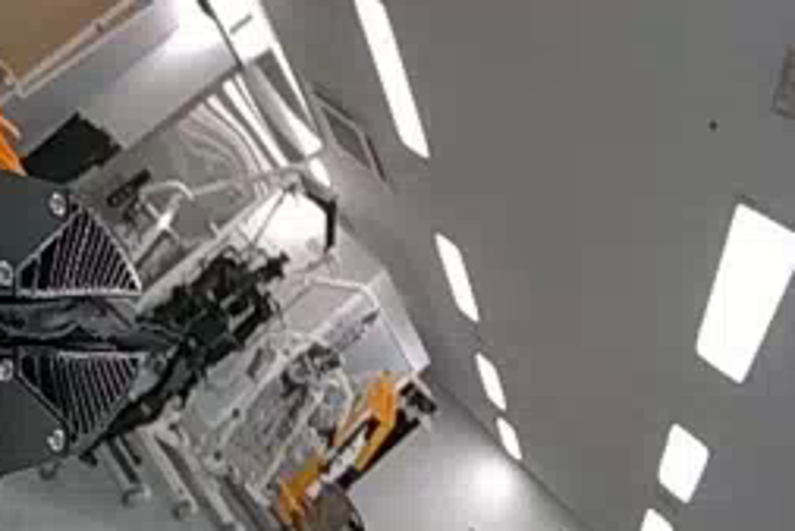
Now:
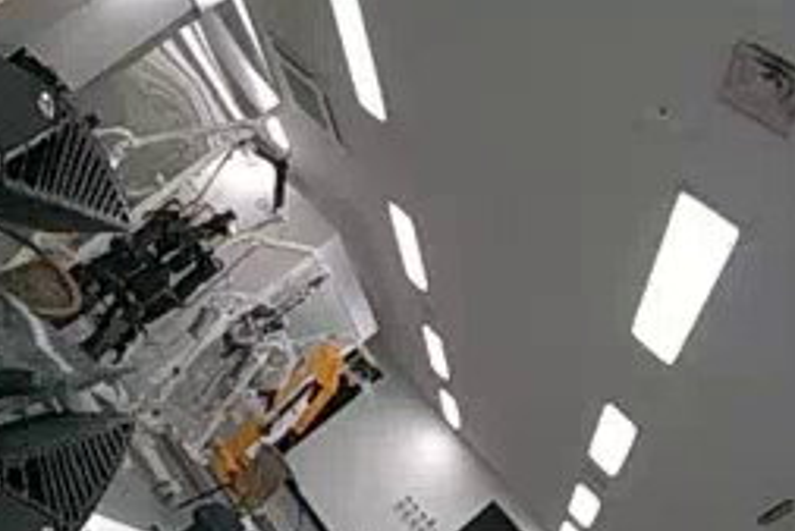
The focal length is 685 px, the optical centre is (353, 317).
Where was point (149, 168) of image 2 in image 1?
[202, 218]
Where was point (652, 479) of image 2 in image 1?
[726, 501]
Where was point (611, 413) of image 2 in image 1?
[679, 435]
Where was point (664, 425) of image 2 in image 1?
[738, 445]
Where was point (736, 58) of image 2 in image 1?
[789, 68]
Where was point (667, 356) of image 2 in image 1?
[736, 374]
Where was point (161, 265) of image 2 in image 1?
[221, 310]
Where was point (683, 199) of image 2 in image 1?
[742, 211]
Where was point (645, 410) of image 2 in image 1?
[716, 430]
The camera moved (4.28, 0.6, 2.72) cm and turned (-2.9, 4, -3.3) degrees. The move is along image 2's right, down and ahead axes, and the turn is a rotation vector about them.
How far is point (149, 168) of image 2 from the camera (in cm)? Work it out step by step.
Match in image 1: (202, 218)
Lens distortion: small
Corrected for the turn = (202, 218) rotated by (2.9, -4, 3.3) degrees = (157, 170)
Parallax in x = 157 - 149 = 8 px, too small to triangulate
Estimated depth ≈ 454.5 cm
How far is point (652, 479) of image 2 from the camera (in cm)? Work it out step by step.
Match in image 1: (726, 501)
Lens distortion: small
Corrected for the turn = (726, 501) rotated by (2.9, -4, 3.3) degrees = (652, 478)
Parallax in y = 478 - 479 = -1 px, too small to triangulate
Estimated depth ≈ 492.9 cm
